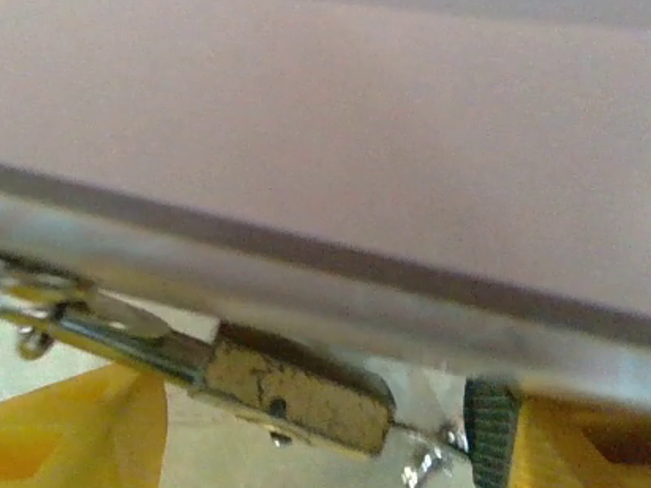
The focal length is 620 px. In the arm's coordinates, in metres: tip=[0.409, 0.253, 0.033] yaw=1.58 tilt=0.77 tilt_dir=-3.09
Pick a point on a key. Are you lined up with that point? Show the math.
Key: at (432, 460)
Where the gripper would land, going straight down: (315, 390)
Offset right in the picture ≈ 0.019 m
Offset up in the picture ≈ -0.013 m
Picture right, in the arm's axes = (cos(yaw), sin(yaw)) = (cos(1.58), sin(1.58)) = (-0.009, 1.000)
Picture up, in the arm's axes = (-sin(yaw), cos(yaw)) = (-1.000, -0.009)
Move = offset right × picture right + offset up × picture up = 0.019 × (-0.009, 1.000) + (-0.013) × (-1.000, -0.009) = (0.013, 0.019) m
Goal = tip + move = (0.409, 0.253) + (0.013, 0.019) = (0.422, 0.272) m
Length of the move = √(0.013² + 0.019²) = 0.023 m
Lined up (within 0.02 m)? 0.023 ≥ 0.02, so no
